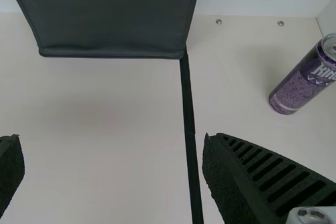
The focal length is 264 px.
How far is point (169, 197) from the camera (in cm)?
42.4
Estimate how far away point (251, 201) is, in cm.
7.5
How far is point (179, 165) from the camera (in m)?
0.447
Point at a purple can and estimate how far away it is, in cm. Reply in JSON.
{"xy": [306, 77], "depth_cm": 39.7}
